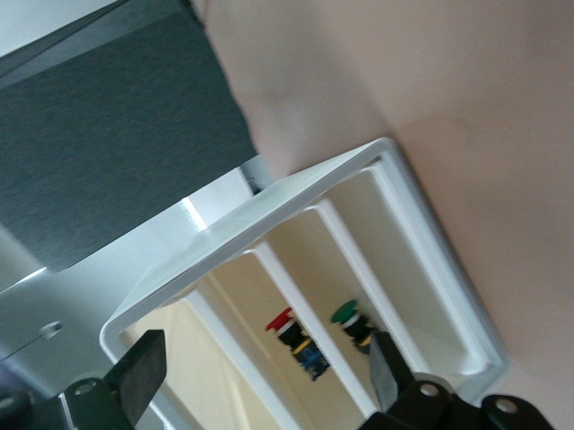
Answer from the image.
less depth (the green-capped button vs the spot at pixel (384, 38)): The spot at pixel (384, 38).
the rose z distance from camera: Can't see any rose.
